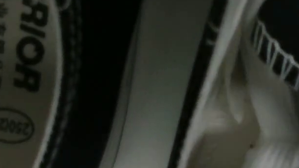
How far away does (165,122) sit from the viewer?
15.6 centimetres

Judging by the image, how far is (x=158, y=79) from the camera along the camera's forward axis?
0.515 ft

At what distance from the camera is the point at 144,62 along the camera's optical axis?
156 millimetres

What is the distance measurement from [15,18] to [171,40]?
0.171 ft

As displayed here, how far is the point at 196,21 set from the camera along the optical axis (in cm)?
15.1

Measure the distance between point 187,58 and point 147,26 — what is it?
18 millimetres

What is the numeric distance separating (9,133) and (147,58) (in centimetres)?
5.6

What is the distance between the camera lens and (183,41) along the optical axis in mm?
153

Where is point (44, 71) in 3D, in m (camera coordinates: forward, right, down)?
(0.155, -0.036, -0.004)

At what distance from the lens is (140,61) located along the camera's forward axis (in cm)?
15.6

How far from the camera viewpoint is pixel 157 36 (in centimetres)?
15.3

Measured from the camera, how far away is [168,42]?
154 millimetres

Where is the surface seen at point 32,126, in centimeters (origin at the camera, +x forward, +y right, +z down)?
(16.1, -4.1, 1.5)

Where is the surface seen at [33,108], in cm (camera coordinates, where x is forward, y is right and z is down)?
(16.0, -4.0, 0.9)

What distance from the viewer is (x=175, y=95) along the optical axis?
0.156 m
